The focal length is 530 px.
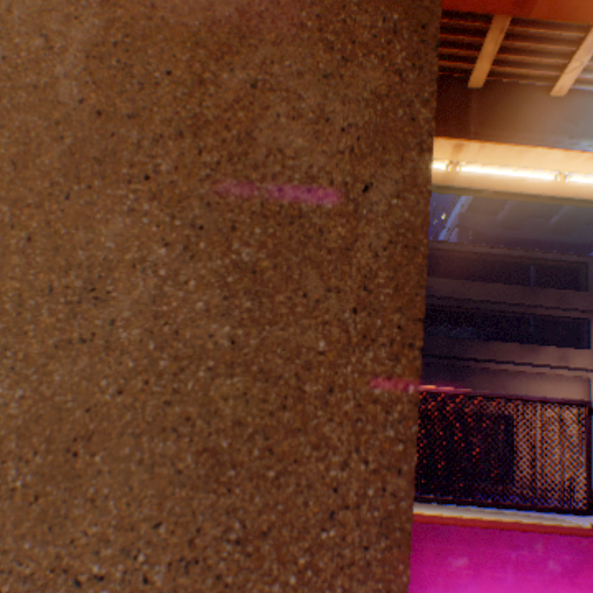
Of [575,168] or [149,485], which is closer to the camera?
[149,485]

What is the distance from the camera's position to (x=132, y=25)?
0.92 m

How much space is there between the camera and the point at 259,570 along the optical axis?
70 cm

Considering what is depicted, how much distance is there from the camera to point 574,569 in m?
4.39

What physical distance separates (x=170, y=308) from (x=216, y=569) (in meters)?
0.36

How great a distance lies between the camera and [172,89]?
89cm

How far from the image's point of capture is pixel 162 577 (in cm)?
71

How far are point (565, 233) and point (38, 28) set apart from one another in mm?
57240

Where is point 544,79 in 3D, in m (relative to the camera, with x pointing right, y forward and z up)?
(5.31, 10.73, 4.60)

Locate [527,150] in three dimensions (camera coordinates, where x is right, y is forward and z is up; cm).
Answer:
(488, 1059, 305)

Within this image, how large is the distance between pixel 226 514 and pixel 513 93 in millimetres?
12009

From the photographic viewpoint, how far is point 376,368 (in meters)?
0.75

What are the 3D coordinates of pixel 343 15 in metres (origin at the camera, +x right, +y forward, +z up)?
(0.08, 0.90, 0.48)

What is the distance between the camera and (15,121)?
0.89 m

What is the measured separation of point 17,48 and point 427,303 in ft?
86.0

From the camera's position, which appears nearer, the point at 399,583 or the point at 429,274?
the point at 399,583

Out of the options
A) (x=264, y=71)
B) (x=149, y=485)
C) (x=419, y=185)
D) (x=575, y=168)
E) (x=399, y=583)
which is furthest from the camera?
(x=575, y=168)

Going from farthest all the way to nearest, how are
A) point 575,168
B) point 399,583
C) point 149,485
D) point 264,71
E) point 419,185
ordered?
1. point 575,168
2. point 264,71
3. point 419,185
4. point 149,485
5. point 399,583

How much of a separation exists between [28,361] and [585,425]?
226 inches

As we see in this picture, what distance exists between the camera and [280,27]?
90 cm

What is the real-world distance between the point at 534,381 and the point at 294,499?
2720 cm

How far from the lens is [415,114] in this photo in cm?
85

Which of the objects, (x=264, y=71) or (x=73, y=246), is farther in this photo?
(x=264, y=71)
